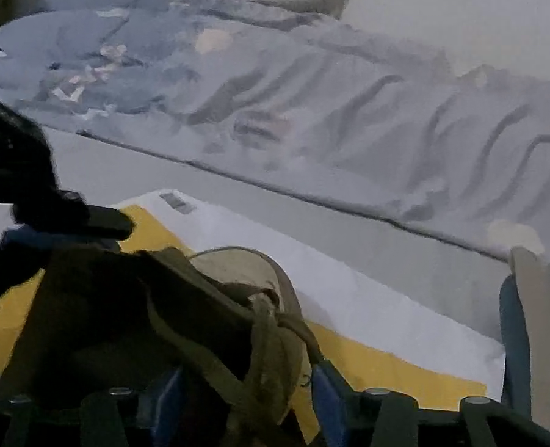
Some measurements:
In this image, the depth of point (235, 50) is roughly 0.86 m.
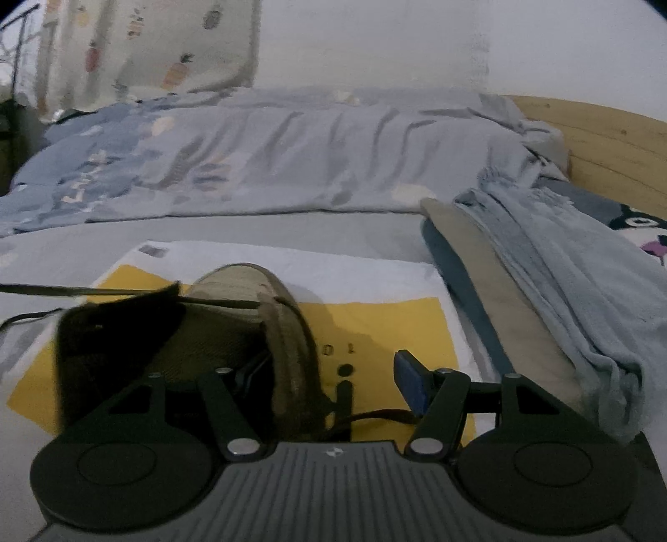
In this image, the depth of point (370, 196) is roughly 0.63 m.
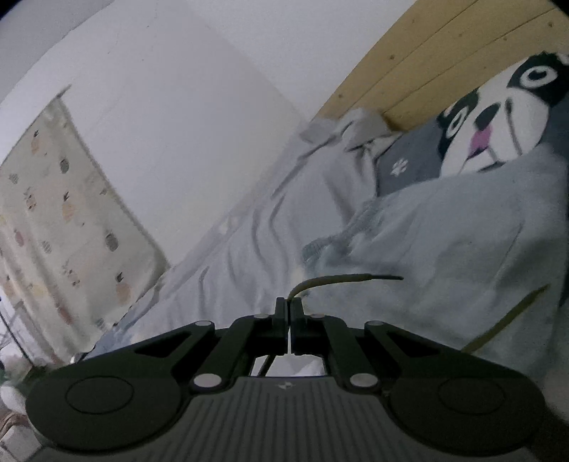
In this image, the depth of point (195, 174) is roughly 1.30 m.
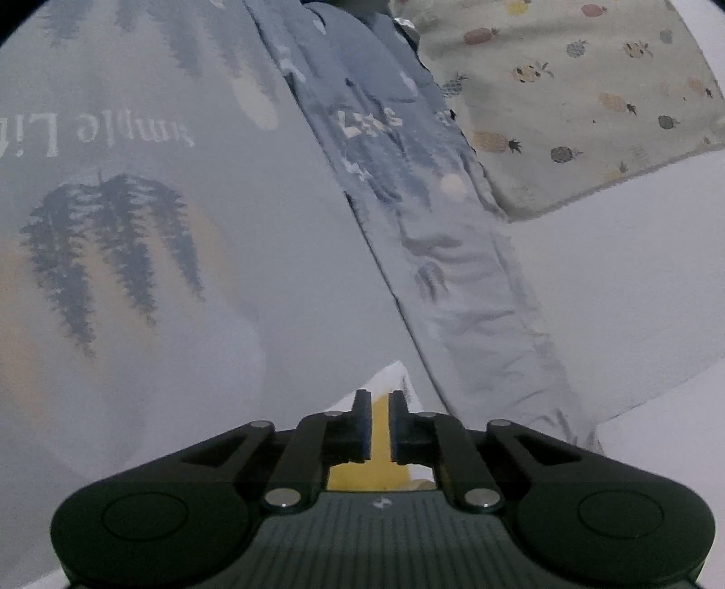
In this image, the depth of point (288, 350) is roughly 0.24 m.
